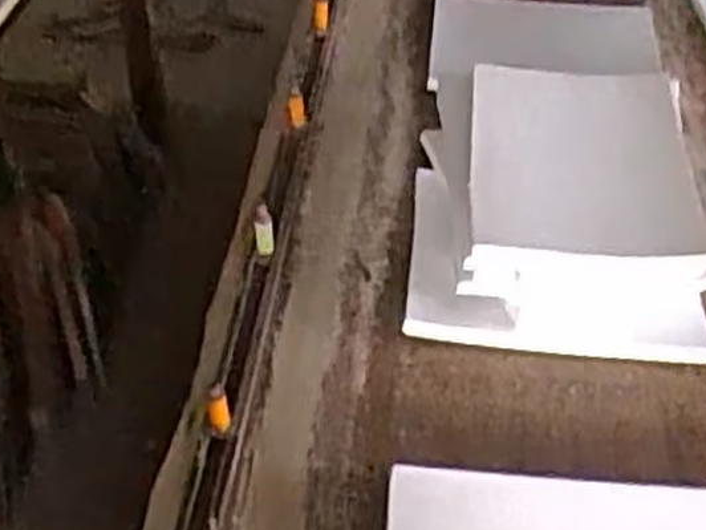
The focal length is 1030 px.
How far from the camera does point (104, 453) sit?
1615 millimetres

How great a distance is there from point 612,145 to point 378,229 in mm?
231

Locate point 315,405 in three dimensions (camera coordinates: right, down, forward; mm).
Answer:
(-27, 107, 798)

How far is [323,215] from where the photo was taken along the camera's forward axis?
3.183 ft

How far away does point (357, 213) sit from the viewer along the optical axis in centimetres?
96.5

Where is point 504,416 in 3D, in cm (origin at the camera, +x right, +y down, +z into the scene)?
(11.8, 11.7, 78.8)

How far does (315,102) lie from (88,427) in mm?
761

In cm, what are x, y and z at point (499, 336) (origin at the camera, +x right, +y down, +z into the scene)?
(12.1, 5.9, 83.8)

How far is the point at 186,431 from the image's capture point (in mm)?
739

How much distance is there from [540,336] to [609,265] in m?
0.087

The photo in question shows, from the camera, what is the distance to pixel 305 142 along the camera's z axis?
3.388 feet

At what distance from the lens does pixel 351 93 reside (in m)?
1.112

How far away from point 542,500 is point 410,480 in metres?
0.094

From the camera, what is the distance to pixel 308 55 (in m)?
1.126

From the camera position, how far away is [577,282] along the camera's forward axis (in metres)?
0.804

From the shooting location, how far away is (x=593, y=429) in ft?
2.539
